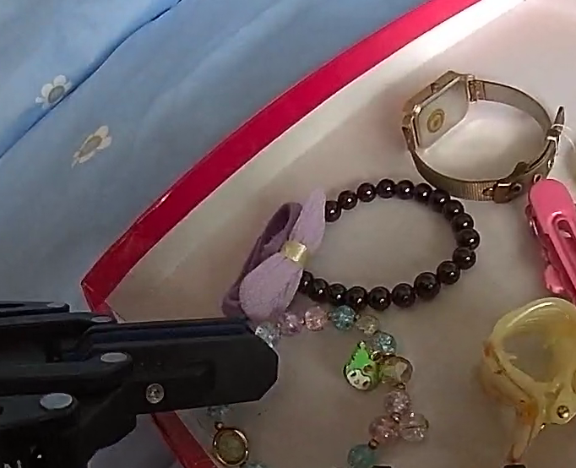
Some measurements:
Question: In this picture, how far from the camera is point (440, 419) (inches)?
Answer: 5.0in or so.

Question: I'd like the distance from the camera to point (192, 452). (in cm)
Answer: Estimated at 13.1cm.

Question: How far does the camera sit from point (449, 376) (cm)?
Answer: 13.5cm from the camera.

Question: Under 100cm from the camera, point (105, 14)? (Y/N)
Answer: Y

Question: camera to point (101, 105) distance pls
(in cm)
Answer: 49.6cm, roughly.

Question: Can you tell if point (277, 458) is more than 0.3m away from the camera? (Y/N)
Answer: N

